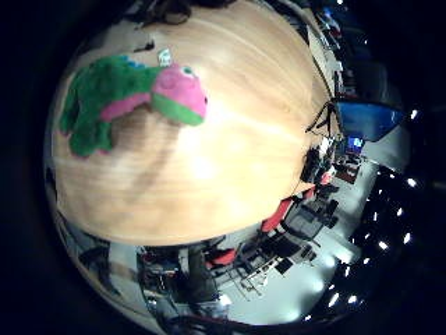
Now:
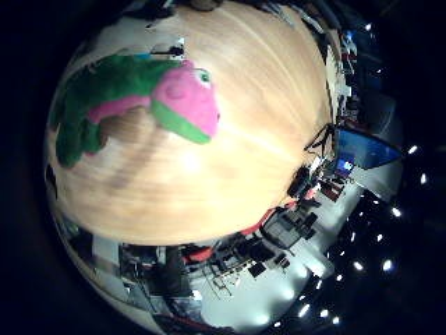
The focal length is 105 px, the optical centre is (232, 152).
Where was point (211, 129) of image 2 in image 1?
[200, 110]
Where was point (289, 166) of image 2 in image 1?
[295, 149]
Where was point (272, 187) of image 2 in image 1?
[283, 172]
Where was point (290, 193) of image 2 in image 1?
[304, 178]
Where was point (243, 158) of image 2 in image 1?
[244, 143]
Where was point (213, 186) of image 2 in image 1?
[220, 174]
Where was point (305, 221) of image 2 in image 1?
[327, 209]
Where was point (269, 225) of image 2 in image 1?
[291, 219]
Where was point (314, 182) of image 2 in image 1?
[327, 165]
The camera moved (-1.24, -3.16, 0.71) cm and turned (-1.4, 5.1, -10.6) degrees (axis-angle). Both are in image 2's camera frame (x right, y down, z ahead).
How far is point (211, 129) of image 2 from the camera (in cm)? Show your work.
Same point in image 1: (200, 110)
Lens distortion: small
Without the rotation = (200, 110) rotated by (1.4, -5.1, 10.6) degrees = (198, 99)
Parallax in y = 99 - 129 = -30 px
Pixels from centre = 99 - 152 = -53 px
Depth = (focal length * move down - pixels from centre * move ahead) / parallax = (105 * (-3.16) - (-53) * 0.71) / (-30) = (-331.8 - (-37.63)) / (-30) = -294.17 / (-30) = 9.8 cm
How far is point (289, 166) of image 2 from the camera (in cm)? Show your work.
Same point in image 1: (295, 149)
Lens distortion: too large to triangulate
Depth ≈ 33.1 cm
